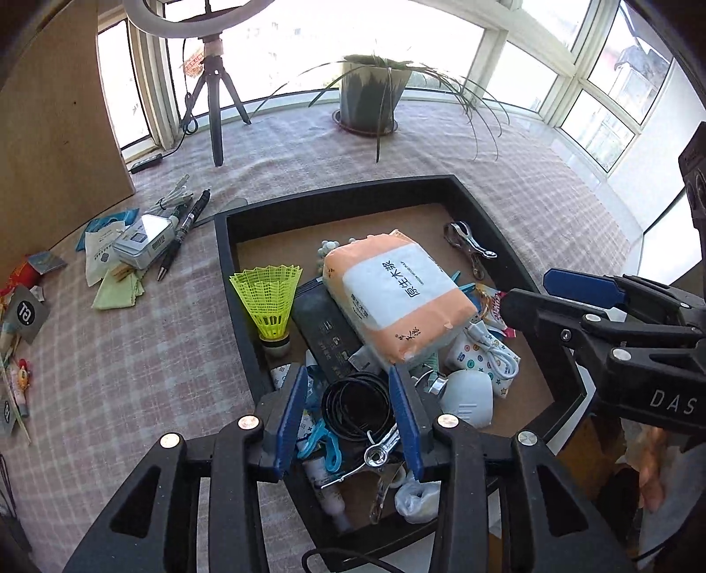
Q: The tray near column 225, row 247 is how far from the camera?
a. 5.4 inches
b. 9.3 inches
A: b
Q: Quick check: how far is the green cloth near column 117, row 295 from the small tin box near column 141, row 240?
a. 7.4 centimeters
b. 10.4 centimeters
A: a
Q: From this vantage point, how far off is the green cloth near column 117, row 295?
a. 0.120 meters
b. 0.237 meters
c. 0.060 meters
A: b
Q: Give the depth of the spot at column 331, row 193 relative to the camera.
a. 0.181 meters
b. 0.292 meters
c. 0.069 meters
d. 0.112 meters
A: b
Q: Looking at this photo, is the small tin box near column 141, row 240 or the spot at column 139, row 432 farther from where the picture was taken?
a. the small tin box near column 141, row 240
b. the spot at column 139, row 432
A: a
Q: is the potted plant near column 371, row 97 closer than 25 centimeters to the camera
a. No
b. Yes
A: a
